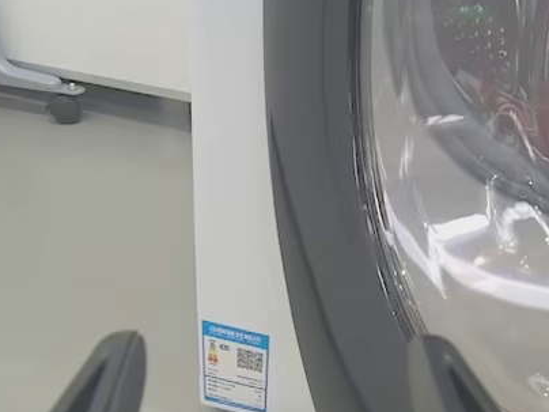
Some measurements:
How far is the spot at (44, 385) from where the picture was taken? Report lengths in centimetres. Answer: 67.6
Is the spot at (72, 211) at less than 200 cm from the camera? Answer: yes
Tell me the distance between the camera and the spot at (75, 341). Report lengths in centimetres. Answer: 73.3
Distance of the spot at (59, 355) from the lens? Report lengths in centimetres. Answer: 71.6
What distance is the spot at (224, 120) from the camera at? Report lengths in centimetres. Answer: 46.8
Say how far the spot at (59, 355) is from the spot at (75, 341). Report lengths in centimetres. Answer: 2.4
